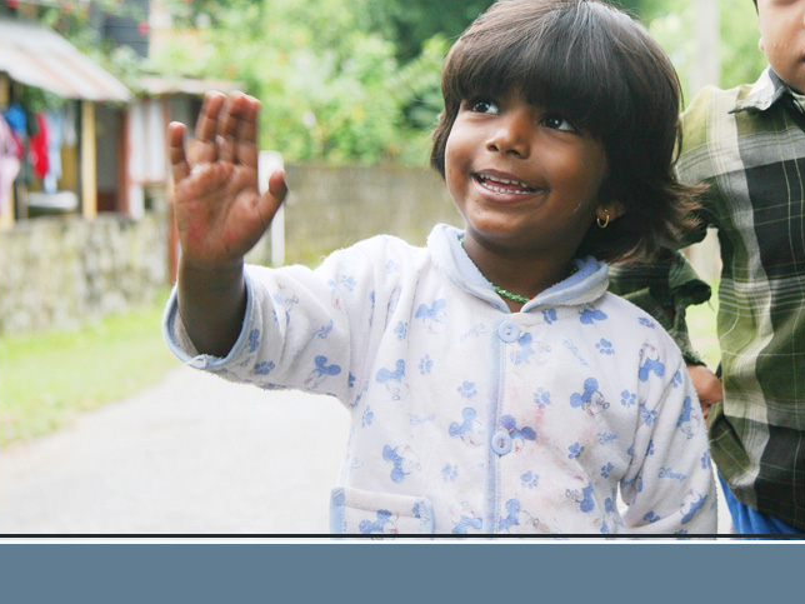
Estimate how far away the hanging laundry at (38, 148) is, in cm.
644.5
